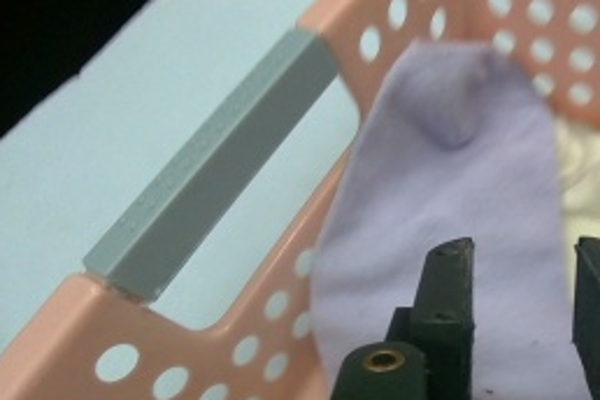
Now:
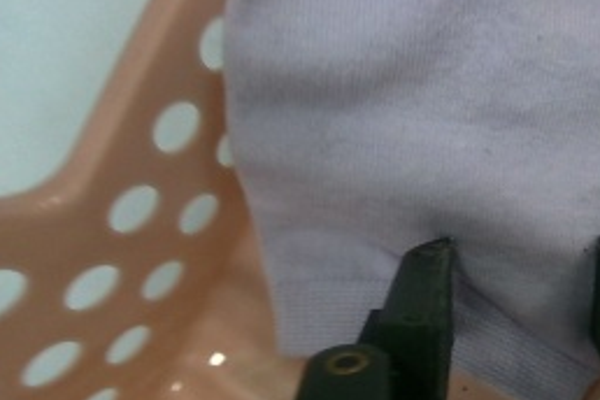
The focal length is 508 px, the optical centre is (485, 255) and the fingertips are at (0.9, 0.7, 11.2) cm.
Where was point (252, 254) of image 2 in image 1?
[312, 396]
